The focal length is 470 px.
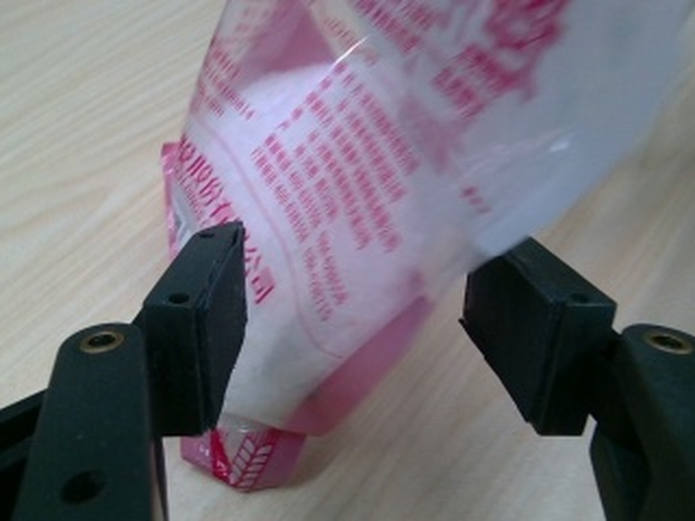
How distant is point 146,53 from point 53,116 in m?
0.068

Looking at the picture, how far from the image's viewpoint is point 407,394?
0.153 metres

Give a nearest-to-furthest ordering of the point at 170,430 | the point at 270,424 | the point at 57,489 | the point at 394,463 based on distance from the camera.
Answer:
the point at 57,489 → the point at 170,430 → the point at 270,424 → the point at 394,463

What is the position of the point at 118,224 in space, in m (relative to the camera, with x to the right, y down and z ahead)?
(-0.096, -0.015, 0.194)

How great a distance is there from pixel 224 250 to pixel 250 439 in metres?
0.060

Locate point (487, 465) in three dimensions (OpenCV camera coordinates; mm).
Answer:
(41, 61, 140)

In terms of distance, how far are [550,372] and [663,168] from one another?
0.615 feet

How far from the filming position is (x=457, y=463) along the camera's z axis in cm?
14.0

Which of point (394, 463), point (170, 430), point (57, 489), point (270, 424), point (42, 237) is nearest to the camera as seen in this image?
point (57, 489)

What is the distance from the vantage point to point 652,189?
207mm

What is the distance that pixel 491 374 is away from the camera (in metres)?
0.157

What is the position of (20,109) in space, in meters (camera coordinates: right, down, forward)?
(-0.173, -0.080, 0.240)

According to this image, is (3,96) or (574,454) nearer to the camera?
(574,454)

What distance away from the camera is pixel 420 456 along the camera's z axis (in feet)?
0.465

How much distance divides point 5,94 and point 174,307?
256mm

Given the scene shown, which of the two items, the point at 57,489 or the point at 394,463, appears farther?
the point at 394,463

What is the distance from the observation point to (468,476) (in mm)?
138

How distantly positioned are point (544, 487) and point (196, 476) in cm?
10.1

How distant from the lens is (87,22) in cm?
29.3

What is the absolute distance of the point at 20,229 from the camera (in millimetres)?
192

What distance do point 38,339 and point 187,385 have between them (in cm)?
12.0

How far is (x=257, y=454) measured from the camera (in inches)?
4.92

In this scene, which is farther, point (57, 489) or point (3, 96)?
point (3, 96)
